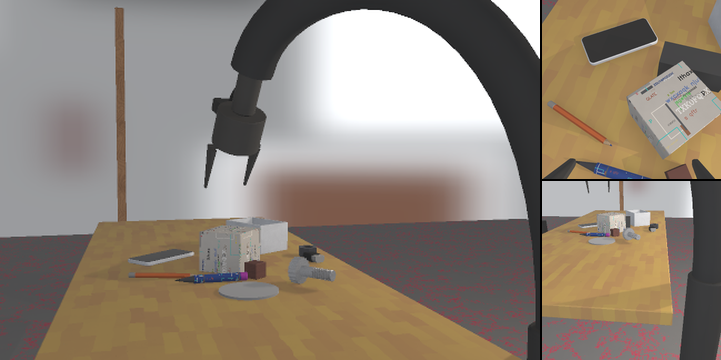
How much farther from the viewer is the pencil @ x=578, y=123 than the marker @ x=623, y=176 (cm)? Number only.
4.2
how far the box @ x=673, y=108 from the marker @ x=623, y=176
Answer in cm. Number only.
12.1
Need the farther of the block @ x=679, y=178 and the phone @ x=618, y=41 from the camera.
phone
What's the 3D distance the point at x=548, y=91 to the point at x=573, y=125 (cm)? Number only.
8.1
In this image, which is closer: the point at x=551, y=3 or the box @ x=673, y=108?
box @ x=673, y=108
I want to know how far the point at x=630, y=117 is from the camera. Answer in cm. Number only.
31.4
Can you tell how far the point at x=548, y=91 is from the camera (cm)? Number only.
34.3
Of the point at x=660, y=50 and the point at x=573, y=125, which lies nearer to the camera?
point at x=573, y=125
